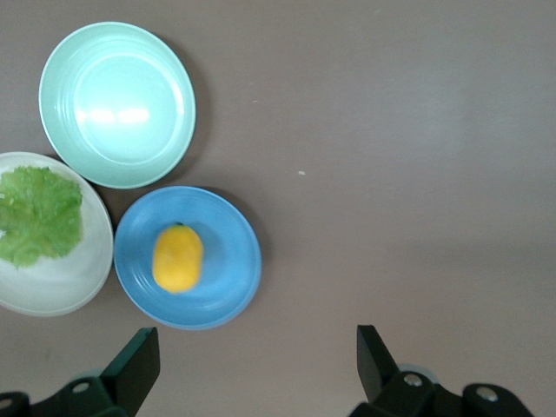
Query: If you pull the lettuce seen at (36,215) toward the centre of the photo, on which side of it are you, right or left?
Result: right
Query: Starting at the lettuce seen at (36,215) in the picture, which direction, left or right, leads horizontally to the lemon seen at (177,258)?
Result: right
